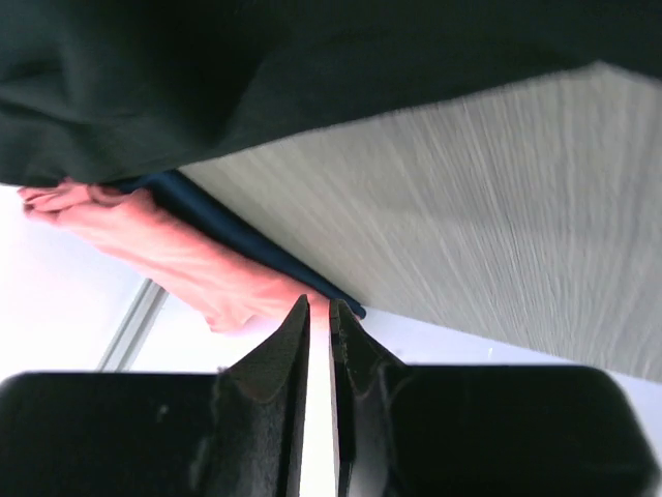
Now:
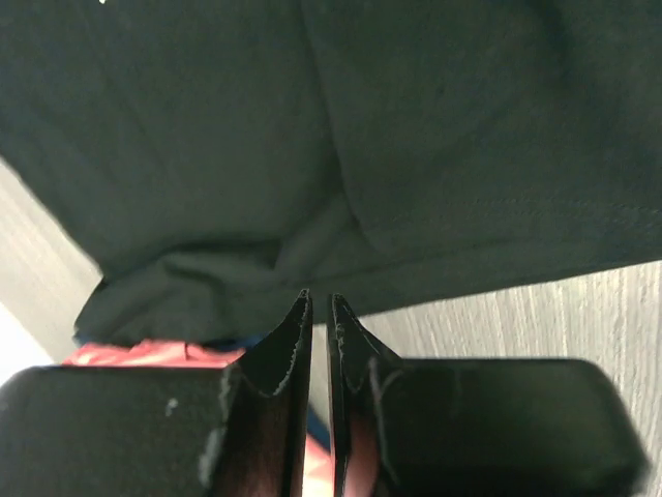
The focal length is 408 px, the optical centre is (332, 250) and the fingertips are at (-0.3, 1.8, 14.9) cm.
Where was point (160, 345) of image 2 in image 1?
[72, 185]
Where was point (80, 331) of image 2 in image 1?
out of view
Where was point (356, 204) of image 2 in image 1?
out of view
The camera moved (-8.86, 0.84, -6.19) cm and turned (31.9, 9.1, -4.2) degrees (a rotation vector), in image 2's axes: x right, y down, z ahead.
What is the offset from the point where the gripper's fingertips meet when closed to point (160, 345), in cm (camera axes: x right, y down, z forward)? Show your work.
Match in image 1: (72, 185)
Lens distortion: small
Without the rotation = (72, 185) rotated by (-31.9, -9.1, 4.2) degrees = (-54, 403)
Shift in x = -54 − 160 = -214 px
Pixels from centre = -54 − 332 = -386 px
Depth = (focal length × move right − pixels from centre × move ahead) ÷ shift = (408 × (-8.86) − (-386) × (-6.19)) ÷ (-214) = (-3614.88 − 2389.34) ÷ (-214) = -6004.22 ÷ (-214) = 28.1 cm
Right of the camera = (x − centre x) × depth ÷ focal length = (160 − 332) × 28.1 ÷ 408 = -11.8 cm
Down from the camera = (y − centre y) × depth ÷ focal length = (345 − 250) × 28.1 ÷ 408 = 6.5 cm
Offset = (right, down, depth) − fingertips = (-11.8, 6.5, 28.1) − (-0.3, 1.8, 14.9) = (-11.5, 4.7, 13.2) cm
Between the fingers? no
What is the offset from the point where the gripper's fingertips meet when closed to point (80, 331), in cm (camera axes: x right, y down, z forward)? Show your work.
Match in image 1: out of view, so can't triangulate
Estimated depth ≈ 28.4 cm
Right of the camera ≈ -17.8 cm
Down from the camera ≈ 5.7 cm
Offset = (right, down, depth) − fingertips = (-17.8, 5.7, 28.4) − (-0.3, 1.8, 14.9) = (-17.5, 3.9, 13.5) cm
Between the fingers? no
